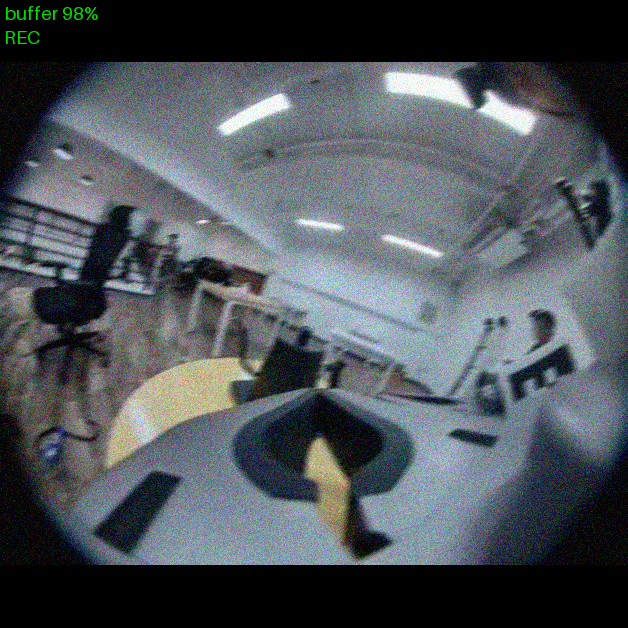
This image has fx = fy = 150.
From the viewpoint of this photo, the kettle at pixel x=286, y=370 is 0.3 metres away.
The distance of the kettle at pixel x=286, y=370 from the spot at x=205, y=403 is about 0.2 metres.
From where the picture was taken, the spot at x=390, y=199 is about 2.5 metres away.
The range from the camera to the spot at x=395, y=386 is 3.1 metres.
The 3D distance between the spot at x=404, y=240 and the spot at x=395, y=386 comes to 3.3 metres.
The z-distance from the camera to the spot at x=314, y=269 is 5.0 metres.
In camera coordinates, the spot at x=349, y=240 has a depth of 4.4 metres.
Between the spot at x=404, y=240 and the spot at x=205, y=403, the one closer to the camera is the spot at x=205, y=403.
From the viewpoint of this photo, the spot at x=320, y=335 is 4.9 metres away.
